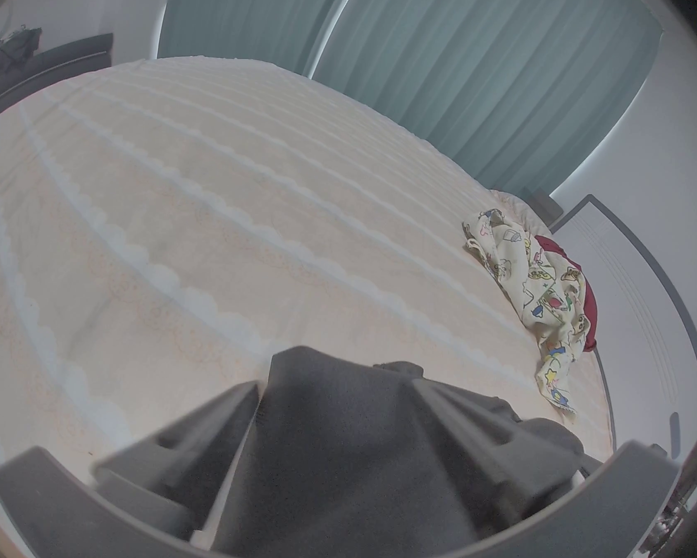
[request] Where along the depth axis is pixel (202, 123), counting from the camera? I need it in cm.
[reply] Estimated at 20.6 centimeters.
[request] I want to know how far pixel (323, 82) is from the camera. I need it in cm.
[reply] 105.7 centimeters.
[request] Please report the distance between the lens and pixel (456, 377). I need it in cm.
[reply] The depth is 16.2 centimeters.
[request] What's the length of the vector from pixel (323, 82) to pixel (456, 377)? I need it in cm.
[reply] ~161.7 centimeters
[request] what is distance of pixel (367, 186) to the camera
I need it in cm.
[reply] The camera is 28.1 centimeters from pixel (367, 186).
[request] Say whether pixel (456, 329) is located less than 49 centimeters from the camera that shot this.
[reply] yes
